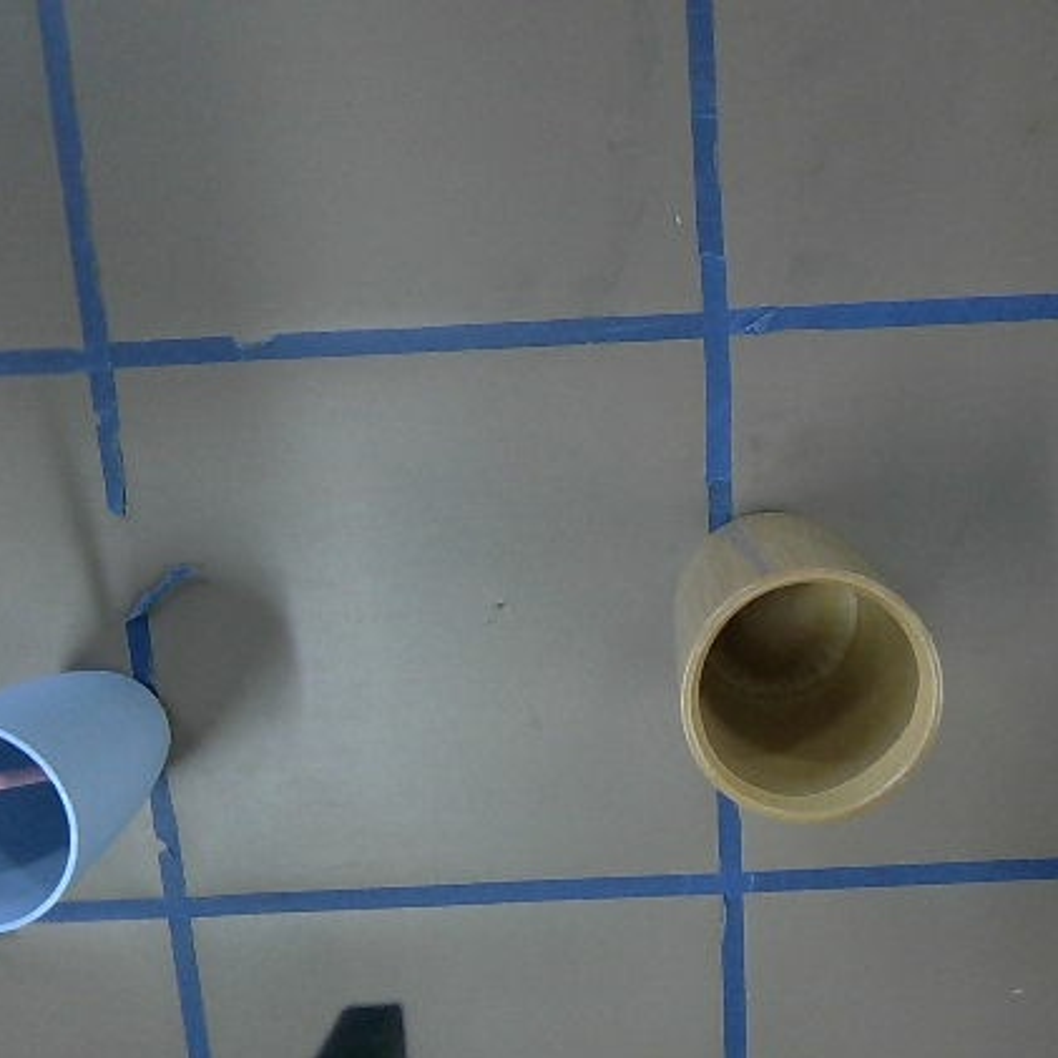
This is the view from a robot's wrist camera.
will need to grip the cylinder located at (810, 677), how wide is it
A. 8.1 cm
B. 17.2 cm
A.

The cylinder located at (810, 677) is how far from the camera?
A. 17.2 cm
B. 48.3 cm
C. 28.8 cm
B.

